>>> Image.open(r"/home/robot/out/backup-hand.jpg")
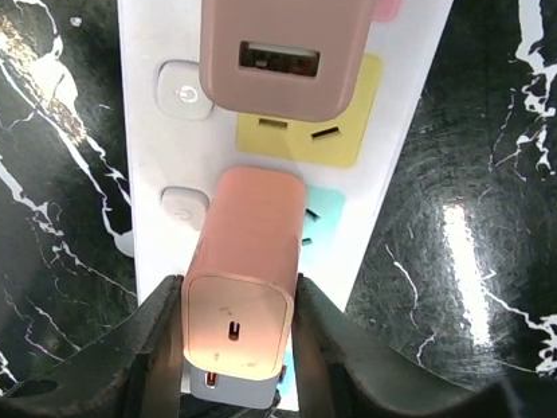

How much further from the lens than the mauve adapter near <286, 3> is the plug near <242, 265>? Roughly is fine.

~5 cm

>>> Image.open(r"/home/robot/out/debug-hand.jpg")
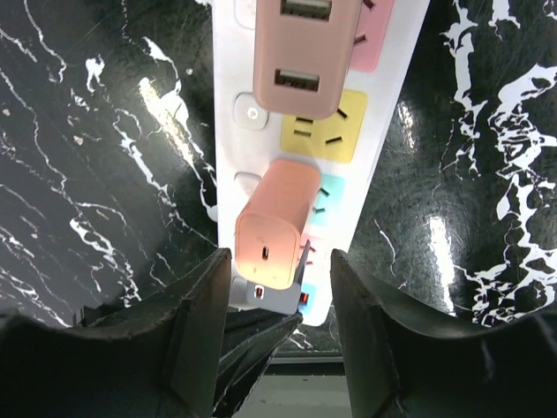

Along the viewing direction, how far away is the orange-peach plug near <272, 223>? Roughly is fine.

~13 cm

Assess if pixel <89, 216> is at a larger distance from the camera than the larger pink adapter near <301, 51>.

Yes

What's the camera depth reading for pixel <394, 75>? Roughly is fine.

~13 cm

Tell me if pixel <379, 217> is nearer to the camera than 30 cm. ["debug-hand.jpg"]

Yes

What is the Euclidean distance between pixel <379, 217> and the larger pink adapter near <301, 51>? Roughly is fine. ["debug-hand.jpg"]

~14 cm

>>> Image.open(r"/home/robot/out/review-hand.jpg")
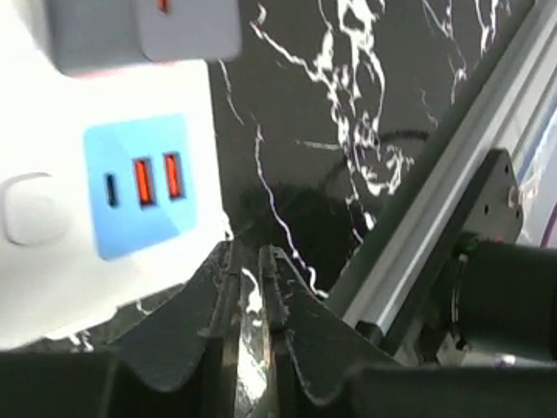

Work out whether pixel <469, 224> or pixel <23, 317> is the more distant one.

Pixel <469, 224>

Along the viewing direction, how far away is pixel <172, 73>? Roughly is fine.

~16 cm

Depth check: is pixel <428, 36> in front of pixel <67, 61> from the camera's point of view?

No

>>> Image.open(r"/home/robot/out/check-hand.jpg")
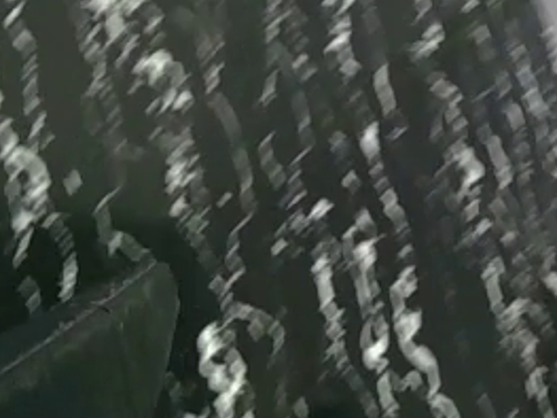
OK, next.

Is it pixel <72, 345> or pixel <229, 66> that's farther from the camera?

Pixel <229, 66>

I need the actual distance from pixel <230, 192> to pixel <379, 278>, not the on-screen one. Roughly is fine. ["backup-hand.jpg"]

~10 cm

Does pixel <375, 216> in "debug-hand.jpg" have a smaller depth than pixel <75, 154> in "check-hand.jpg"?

Yes

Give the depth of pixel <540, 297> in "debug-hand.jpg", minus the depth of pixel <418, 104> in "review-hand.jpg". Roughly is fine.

-10 cm

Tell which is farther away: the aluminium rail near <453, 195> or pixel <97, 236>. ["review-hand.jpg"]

The aluminium rail near <453, 195>

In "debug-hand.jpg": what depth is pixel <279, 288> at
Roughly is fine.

~16 cm

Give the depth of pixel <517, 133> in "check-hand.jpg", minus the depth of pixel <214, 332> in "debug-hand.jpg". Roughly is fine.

71 cm

